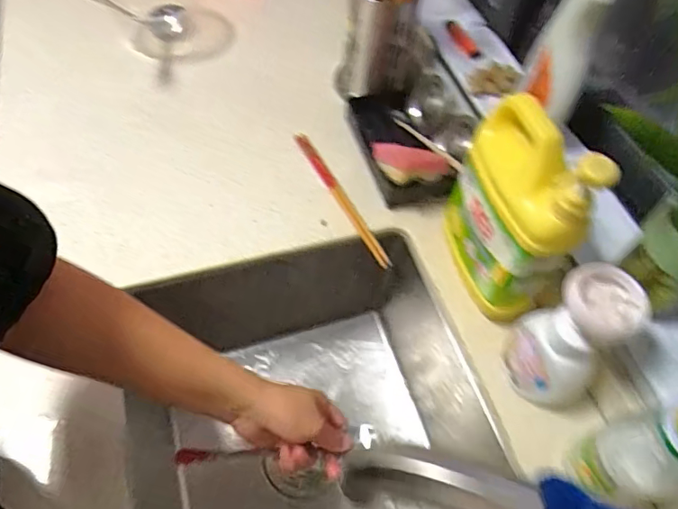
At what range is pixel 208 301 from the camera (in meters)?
0.635

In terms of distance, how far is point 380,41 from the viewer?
2.272ft

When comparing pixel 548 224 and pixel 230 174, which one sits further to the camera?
pixel 230 174

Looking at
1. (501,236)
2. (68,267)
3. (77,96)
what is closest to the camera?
(68,267)

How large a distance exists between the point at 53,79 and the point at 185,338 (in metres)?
0.553

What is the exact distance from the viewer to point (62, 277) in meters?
0.405

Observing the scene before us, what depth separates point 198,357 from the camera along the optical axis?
0.428 meters

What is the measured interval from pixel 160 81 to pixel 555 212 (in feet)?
2.030

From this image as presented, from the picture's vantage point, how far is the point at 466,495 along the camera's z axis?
0.196 m

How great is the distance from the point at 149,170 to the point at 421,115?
1.266 feet

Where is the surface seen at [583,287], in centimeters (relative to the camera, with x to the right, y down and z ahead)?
(20.7, 2.8, 41.8)

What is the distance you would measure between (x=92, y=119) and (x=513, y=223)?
60.2 centimetres

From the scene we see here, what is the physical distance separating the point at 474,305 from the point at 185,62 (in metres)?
0.566

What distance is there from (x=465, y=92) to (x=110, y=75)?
524 mm

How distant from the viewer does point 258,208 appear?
65.8 centimetres

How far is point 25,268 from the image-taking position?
383mm

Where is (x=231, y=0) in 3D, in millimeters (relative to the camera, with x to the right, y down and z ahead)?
(-188, -449, 892)

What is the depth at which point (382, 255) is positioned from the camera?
23.99 inches

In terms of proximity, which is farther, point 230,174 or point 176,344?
point 230,174

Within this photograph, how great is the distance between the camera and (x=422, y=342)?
80.7 cm

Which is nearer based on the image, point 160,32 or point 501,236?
point 501,236

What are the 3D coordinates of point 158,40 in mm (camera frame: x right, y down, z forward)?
(-289, -343, 820)

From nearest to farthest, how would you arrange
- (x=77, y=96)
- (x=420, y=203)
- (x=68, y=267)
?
(x=68, y=267)
(x=420, y=203)
(x=77, y=96)
